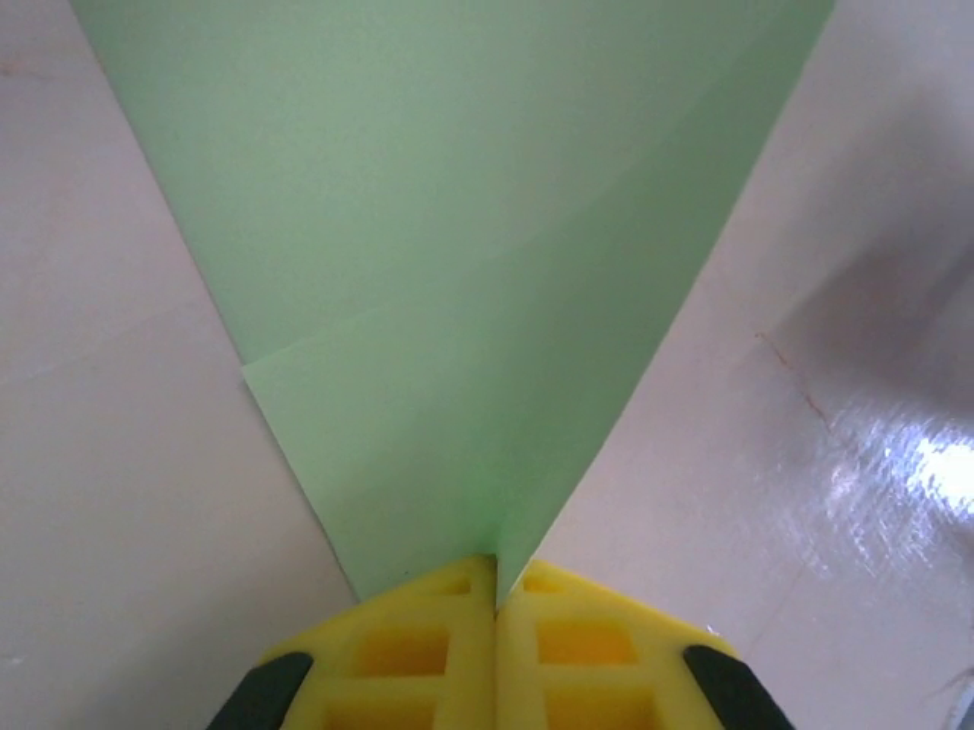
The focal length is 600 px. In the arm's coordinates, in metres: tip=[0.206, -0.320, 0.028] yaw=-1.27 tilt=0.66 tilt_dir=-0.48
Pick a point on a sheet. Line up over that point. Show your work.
Sheet: at (457, 274)
Going straight down, the gripper lands at: (461, 563)
Error right in the picture ≈ 0.000 m
Error up in the picture ≈ 0.050 m
Picture right, in the arm's axes = (cos(yaw), sin(yaw)) = (cos(-1.27), sin(-1.27)) = (0.296, -0.955)
Picture up, in the arm's axes = (-sin(yaw), cos(yaw)) = (0.955, 0.296)
Move = error right × picture right + error up × picture up = 0.000 × (0.296, -0.955) + 0.050 × (0.955, 0.296) = (0.048, 0.015) m
New position = tip + move = (0.206, -0.320) + (0.048, 0.015) = (0.254, -0.305) m
Distance to move = √(0.048² + 0.015²) = 0.050 m
Lined up before the move (within 0.02 m)? 0.050 ≥ 0.02, so no
